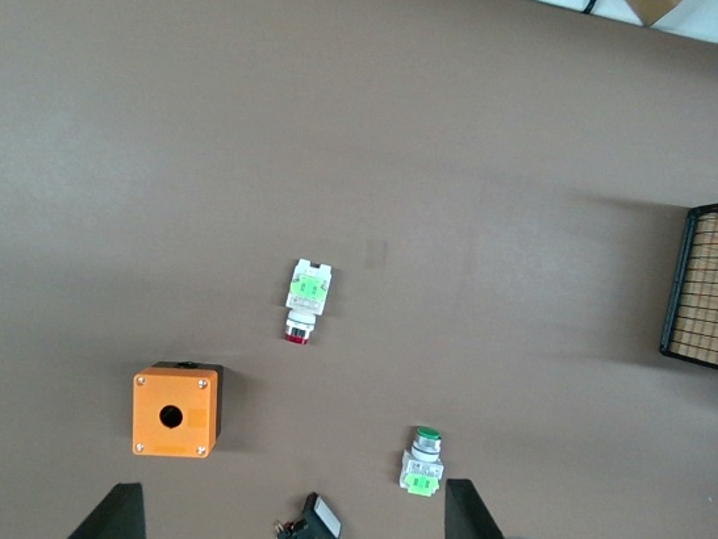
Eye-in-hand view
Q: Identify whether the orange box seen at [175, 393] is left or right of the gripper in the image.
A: The answer is left.
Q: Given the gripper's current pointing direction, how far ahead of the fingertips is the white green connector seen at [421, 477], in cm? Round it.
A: 34 cm forward.
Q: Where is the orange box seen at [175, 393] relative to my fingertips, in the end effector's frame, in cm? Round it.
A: Measured from the fingertips in the end effector's frame, the orange box seen at [175, 393] lies 13 cm left, 5 cm down and 31 cm forward.
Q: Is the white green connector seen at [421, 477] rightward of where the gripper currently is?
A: Yes
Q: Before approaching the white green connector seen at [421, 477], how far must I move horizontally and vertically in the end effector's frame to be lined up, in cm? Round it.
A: The gripper should go 10 cm right and 15 cm down.
